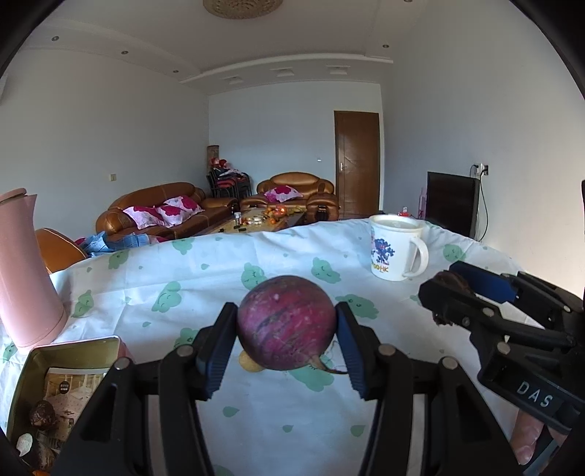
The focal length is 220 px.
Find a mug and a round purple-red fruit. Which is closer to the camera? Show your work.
Mug: pixel (397, 242), depth: about 31.9 cm
Round purple-red fruit: pixel (287, 323), depth: about 9.2 cm
Compare the depths: 9.2 < 31.9
Answer: round purple-red fruit
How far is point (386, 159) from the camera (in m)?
3.67
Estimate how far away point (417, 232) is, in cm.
31.1
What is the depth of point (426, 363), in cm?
6.7
